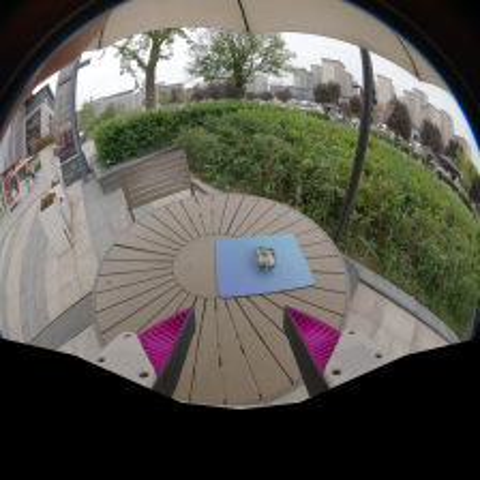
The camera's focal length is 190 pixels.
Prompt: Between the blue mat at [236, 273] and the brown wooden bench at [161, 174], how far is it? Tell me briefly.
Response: About 94 centimeters, straight-line.

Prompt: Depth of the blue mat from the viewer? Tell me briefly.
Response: The blue mat sits about 51 centimeters away.

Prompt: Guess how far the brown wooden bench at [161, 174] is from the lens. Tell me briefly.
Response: Approximately 111 centimeters.

